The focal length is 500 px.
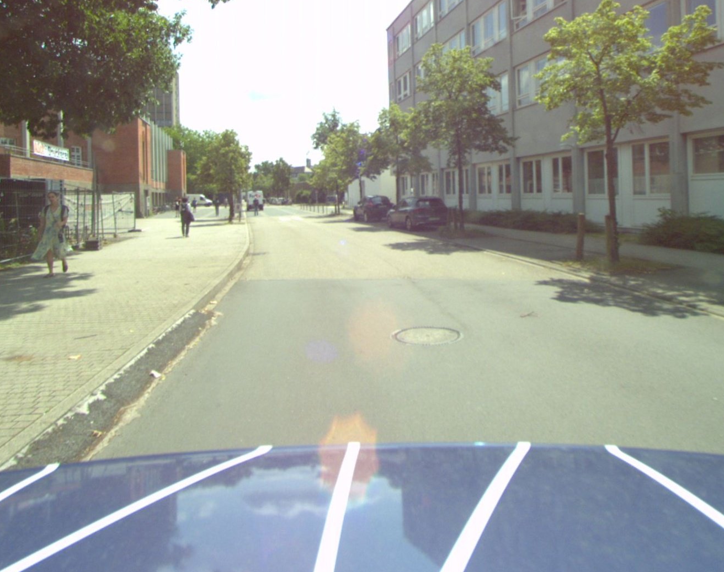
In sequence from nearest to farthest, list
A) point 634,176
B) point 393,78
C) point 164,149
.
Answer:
point 634,176
point 393,78
point 164,149

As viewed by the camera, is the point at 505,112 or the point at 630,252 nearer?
the point at 630,252

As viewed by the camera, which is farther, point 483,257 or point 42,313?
point 483,257

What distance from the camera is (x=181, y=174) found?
73489 millimetres

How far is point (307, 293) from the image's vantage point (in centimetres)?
885

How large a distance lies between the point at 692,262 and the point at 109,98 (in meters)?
16.0

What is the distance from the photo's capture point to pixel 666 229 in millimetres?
12766

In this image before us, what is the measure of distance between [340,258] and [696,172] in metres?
10.6

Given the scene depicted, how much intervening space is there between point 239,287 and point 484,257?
6.45m

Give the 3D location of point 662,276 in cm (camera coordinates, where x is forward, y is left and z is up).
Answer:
(914, -532, 21)

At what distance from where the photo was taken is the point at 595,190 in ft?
61.2

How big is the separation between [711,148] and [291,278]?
1238 centimetres

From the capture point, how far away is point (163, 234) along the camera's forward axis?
959 inches

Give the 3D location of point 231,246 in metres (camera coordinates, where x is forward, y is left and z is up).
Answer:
(17.53, 4.61, 1.41)

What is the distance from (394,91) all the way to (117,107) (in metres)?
28.7

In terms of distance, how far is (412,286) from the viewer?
356 inches

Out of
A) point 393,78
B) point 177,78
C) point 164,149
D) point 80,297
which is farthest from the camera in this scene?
point 164,149

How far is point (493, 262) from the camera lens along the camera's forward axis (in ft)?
39.3

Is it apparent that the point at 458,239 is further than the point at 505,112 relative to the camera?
No

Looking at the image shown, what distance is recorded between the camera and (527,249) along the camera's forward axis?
13949mm

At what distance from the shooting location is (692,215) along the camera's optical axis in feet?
41.0

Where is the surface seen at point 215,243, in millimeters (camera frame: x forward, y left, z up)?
(18441, 5442, 1589)

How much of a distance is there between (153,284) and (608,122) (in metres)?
9.35
